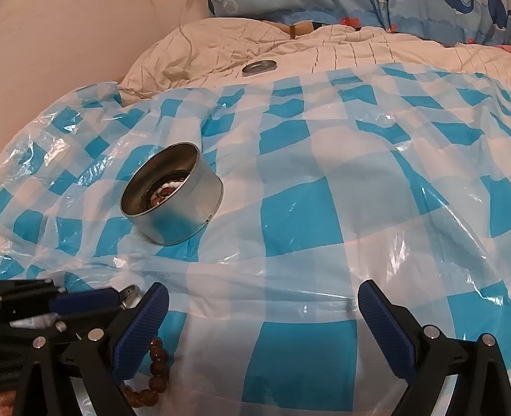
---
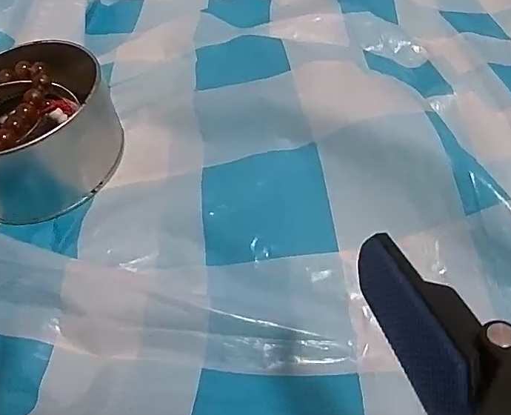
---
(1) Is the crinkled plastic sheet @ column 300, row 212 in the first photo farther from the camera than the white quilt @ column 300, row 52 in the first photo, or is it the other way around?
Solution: white quilt
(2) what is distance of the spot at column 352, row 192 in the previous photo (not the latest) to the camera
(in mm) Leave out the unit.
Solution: 156
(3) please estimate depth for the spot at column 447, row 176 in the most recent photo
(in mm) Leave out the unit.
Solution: 181
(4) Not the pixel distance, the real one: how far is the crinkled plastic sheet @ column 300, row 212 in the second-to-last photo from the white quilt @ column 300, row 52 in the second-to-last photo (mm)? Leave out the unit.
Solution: 662
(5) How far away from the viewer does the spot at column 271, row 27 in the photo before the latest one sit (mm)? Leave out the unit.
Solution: 744
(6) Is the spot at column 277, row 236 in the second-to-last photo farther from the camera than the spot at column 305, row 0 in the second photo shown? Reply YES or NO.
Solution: NO
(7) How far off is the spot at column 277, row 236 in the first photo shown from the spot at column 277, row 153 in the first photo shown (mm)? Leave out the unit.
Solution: 88
